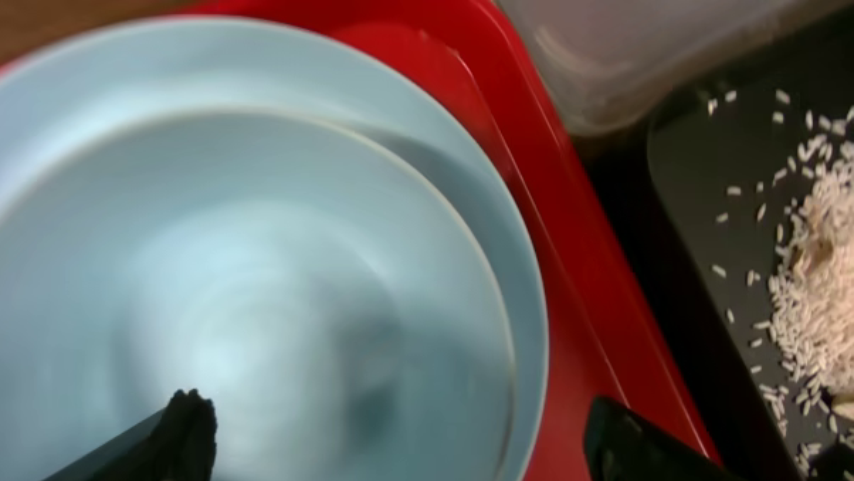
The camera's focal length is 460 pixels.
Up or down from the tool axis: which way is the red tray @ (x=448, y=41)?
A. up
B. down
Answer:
A
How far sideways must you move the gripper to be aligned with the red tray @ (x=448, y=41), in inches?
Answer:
Right by 0.7in
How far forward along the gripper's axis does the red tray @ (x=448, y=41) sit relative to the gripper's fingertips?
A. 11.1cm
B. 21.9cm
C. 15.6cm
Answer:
A
